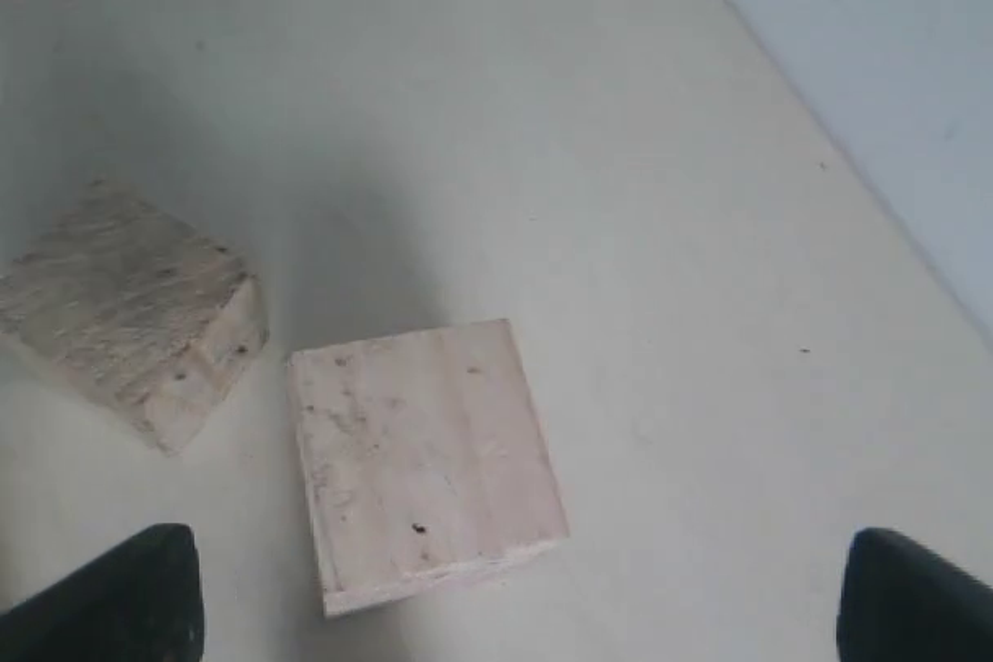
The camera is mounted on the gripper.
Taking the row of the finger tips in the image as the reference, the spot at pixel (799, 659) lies below it.
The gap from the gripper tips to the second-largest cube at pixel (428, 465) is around 7.9 cm.
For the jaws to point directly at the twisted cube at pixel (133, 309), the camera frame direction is up.
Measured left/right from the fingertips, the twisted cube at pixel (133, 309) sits 9.8 cm left.
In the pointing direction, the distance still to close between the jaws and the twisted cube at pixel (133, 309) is 10.0 cm.
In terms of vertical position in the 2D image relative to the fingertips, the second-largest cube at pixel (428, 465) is further up.
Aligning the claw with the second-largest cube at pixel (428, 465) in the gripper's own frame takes 2.1 cm left and 2.0 cm down.
